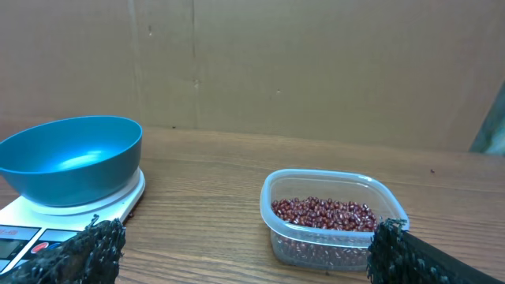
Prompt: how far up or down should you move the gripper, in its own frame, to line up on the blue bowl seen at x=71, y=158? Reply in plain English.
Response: The up/down offset of the blue bowl seen at x=71, y=158 from the tool axis, in the gripper frame, is 11.7 cm down.

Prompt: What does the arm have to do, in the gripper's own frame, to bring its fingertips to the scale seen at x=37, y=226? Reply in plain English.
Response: In the tool frame, the offset from the fingertips to the scale seen at x=37, y=226 is 25.5 cm left, 14.7 cm down and 16.0 cm forward.

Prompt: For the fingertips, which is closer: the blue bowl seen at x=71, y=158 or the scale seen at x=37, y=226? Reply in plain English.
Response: Between the scale and the blue bowl, the end-of-arm tool is nearest to the scale.

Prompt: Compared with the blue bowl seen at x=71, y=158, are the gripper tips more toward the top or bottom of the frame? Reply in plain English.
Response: The gripper tips are nearer the bottom of the frame than the blue bowl seen at x=71, y=158.

